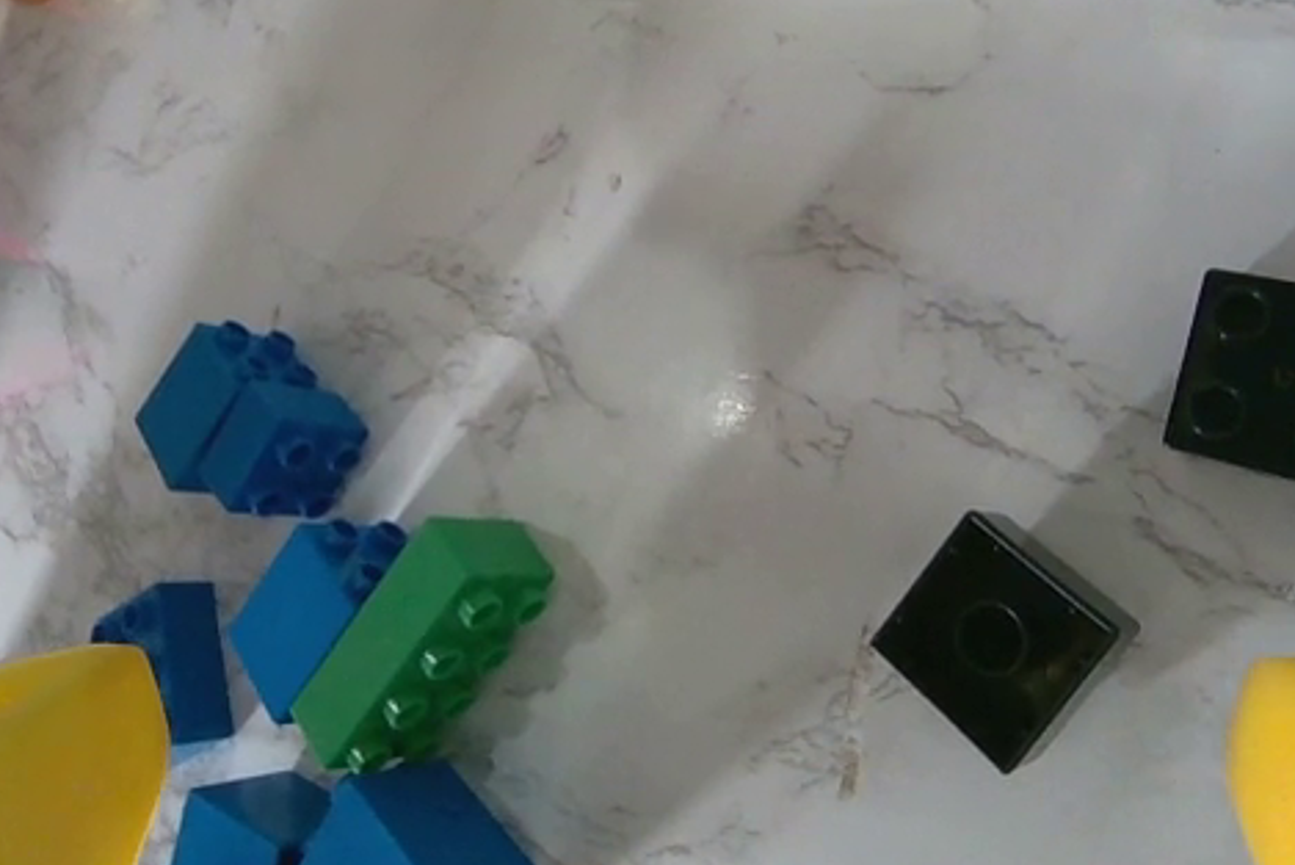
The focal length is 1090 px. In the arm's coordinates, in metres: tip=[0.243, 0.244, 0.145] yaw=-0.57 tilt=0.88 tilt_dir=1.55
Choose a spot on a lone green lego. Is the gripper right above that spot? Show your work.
Lone green lego: at (423, 642)
Where the gripper would land: (1049, 665)
Gap right in the picture ≈ -0.139 m
Gap up in the picture ≈ 0.001 m
Picture right, in the arm's axes = (cos(yaw), sin(yaw)) = (cos(-0.57), sin(-0.57)) = (0.842, -0.540)
Picture up, in the arm's axes = (-sin(yaw), cos(yaw)) = (0.540, 0.842)
Move = gap right · picture right + gap up · picture up = -0.139 · (0.842, -0.540) + 0.001 · (0.540, 0.842) = (-0.116, 0.076) m
Goal = tip + move = (0.243, 0.244) + (-0.116, 0.076) = (0.127, 0.320) m
Length of the move = √((-0.116)² + 0.076²) = 0.139 m
Lined up (within 0.02 m)? 0.139 ≥ 0.02, so no
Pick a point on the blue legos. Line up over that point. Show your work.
Blue legos: at (249, 421)
Where the gripper would land: (1049, 665)
Gap right in the picture ≈ -0.205 m
Gap up in the picture ≈ 0.057 m
Picture right, in the arm's axes = (cos(yaw), sin(yaw)) = (cos(-0.57), sin(-0.57)) = (0.842, -0.540)
Picture up, in the arm's axes = (-sin(yaw), cos(yaw)) = (0.540, 0.842)
Move = gap right · picture right + gap up · picture up = -0.205 · (0.842, -0.540) + 0.057 · (0.540, 0.842) = (-0.142, 0.159) m
Goal = tip + move = (0.243, 0.244) + (-0.142, 0.159) = (0.101, 0.403) m
Length of the move = √((-0.142)² + 0.159²) = 0.213 m
Lined up before the move (within 0.02 m)? 0.213 ≥ 0.02, so no
